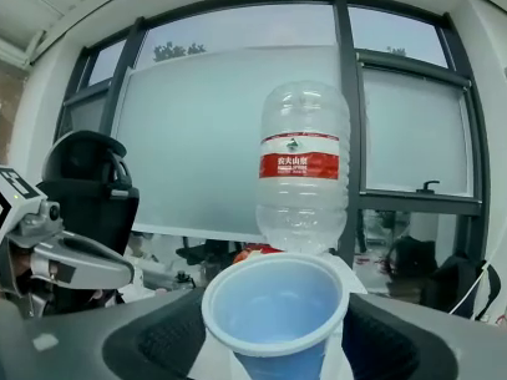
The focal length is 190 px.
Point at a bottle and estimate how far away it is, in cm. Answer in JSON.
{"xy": [302, 198], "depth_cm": 38.8}
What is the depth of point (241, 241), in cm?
97.3
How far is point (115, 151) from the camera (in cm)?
45.9
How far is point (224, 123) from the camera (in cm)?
99.2
